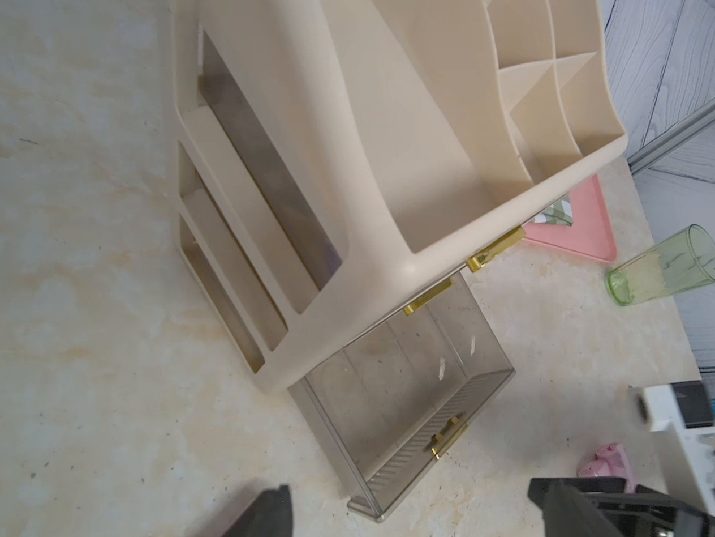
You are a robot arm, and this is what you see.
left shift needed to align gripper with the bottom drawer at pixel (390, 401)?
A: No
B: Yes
B

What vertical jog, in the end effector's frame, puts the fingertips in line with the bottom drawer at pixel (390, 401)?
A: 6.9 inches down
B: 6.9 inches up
A

